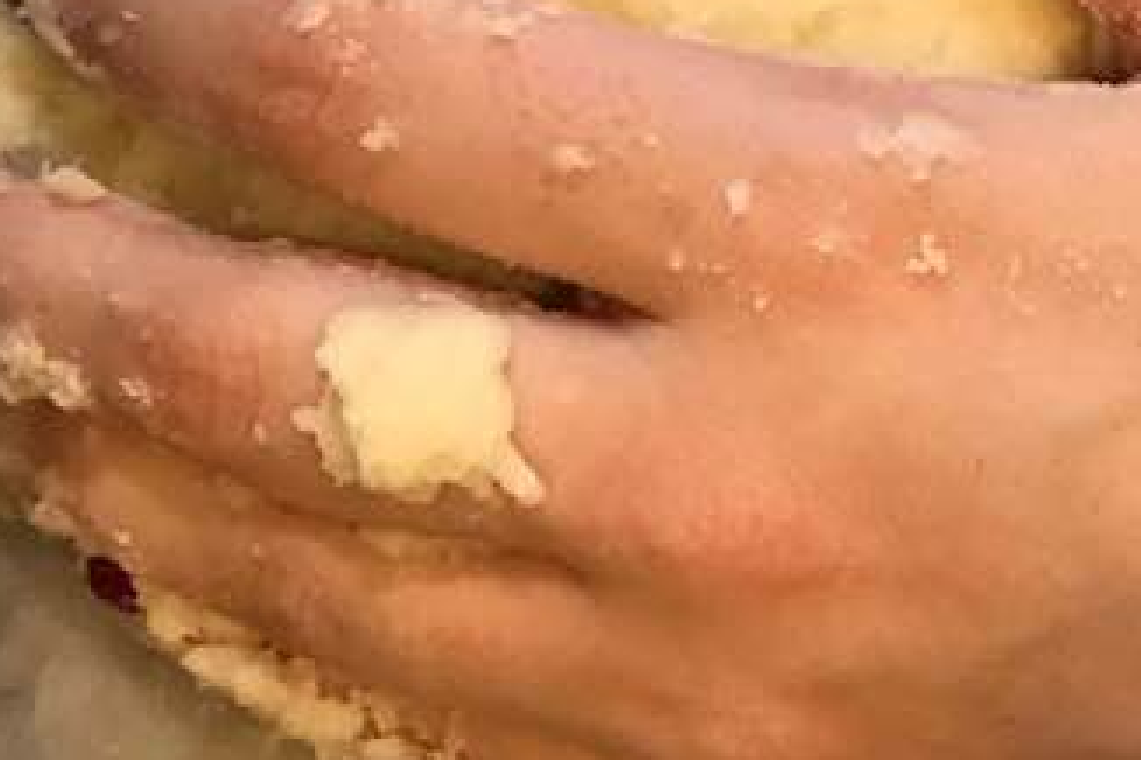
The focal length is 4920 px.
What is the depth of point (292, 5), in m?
0.456
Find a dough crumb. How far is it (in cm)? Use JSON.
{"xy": [418, 404], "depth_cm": 44.4}
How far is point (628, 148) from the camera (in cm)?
44.6
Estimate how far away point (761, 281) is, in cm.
44.4
